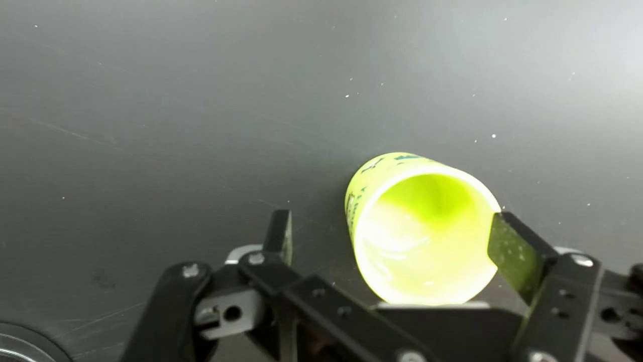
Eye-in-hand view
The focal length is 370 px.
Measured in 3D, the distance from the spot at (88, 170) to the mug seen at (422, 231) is 0.273 meters.
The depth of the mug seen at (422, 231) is 0.300 meters.
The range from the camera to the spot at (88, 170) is 0.295 meters.
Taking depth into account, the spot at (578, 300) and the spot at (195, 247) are 0.277 meters apart.
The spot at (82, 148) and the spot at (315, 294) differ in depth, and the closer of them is the spot at (315, 294).
